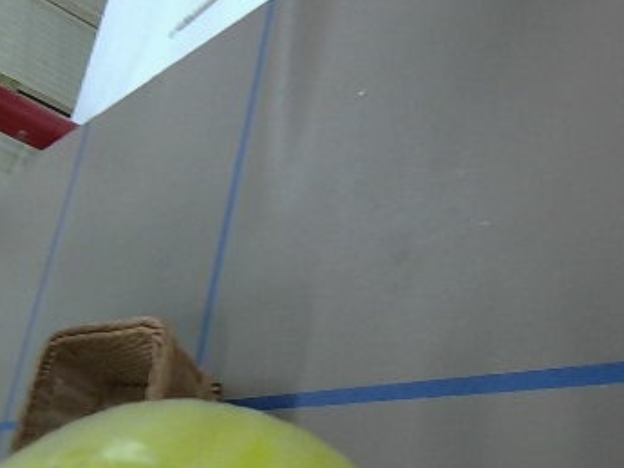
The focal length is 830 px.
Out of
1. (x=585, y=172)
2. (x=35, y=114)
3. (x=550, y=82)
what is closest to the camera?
(x=585, y=172)

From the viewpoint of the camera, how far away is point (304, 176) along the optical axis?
645 mm

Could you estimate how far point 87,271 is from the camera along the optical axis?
0.922 metres

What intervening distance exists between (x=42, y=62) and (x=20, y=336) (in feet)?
3.368

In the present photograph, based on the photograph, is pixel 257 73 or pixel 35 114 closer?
pixel 257 73

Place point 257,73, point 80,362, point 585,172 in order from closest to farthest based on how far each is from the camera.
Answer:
point 585,172
point 80,362
point 257,73

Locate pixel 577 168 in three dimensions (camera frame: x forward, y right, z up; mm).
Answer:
(438, 140, 34)

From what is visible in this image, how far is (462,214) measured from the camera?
19.42 inches

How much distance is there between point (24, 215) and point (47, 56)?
831 millimetres

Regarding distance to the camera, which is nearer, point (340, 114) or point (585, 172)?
point (585, 172)

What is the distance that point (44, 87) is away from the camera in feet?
6.091

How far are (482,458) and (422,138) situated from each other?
0.726 feet

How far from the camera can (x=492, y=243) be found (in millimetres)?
465

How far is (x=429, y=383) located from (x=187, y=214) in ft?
1.237

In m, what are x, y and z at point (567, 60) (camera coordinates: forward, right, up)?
(0.473, 0.145, 0.098)

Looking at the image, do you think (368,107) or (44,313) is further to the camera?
(44,313)

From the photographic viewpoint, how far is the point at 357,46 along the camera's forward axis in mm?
654

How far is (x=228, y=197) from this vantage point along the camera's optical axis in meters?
0.726

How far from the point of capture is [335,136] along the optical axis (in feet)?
2.071

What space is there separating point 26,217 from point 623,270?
3.085 feet

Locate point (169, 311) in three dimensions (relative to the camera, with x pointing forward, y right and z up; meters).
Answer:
(0.738, -0.126, -0.069)

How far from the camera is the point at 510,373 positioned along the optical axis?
1.384ft

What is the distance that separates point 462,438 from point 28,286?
0.766 metres
